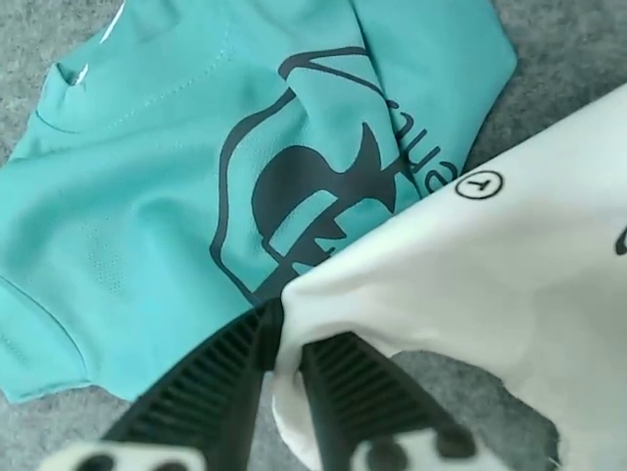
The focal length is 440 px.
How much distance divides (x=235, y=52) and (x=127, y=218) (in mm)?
71

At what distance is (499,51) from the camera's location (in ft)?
0.525

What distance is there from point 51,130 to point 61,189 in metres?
0.032

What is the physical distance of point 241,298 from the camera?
0.153m

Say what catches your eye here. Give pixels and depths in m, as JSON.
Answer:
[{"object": "teal shirt", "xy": [147, 196], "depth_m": 0.159}]

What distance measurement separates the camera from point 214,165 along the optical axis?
6.05 inches

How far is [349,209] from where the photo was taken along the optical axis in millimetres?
157

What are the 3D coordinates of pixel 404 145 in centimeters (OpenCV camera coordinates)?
(3.4, -3.3, 16.2)

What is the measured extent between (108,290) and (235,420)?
0.314 ft

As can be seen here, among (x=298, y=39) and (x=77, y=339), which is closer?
(x=298, y=39)

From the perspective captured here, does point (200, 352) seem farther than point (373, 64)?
No

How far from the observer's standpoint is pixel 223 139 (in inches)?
6.02

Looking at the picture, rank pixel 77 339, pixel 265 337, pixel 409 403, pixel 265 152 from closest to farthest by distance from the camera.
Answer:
pixel 409 403
pixel 265 337
pixel 265 152
pixel 77 339

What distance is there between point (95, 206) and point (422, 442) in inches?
5.47

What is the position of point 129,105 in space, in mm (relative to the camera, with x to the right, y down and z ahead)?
(-67, -49, 165)

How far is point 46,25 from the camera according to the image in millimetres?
211

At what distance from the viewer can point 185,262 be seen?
6.15 inches

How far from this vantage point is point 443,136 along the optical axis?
0.160m
